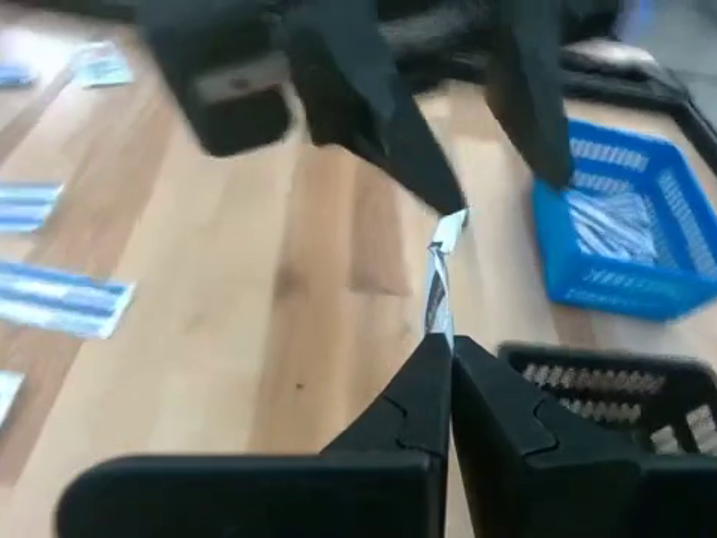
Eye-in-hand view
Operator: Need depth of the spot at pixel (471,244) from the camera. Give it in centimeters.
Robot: 33.5cm
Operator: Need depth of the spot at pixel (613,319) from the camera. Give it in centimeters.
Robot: 30.7cm
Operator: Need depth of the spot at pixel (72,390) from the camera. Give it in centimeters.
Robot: 23.6cm
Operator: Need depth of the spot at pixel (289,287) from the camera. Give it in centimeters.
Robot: 29.1cm
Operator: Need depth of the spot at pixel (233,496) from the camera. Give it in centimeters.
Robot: 3.6cm
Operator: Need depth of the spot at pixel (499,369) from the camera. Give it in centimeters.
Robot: 8.4cm
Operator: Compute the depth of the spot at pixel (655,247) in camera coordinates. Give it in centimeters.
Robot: 34.5cm
